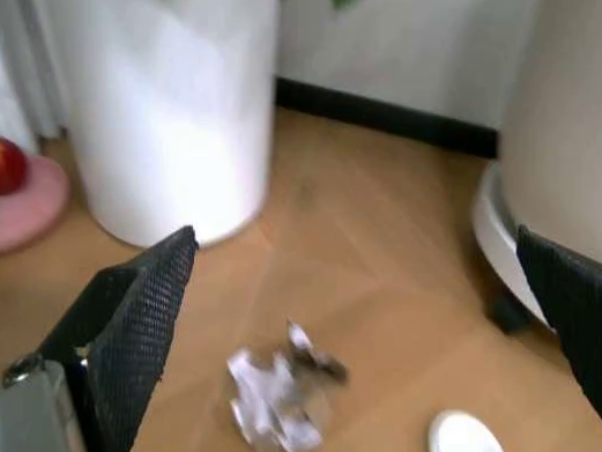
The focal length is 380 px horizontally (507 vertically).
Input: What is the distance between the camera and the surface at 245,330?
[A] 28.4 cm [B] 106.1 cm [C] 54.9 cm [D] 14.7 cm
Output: C
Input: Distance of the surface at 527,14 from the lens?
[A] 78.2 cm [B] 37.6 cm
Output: A
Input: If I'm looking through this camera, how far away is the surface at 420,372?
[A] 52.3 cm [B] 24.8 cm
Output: A
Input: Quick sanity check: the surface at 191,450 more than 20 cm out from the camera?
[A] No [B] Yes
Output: B
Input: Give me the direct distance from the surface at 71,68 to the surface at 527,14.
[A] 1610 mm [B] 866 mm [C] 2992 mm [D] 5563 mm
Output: B
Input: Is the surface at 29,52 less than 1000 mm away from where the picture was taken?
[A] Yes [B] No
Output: A
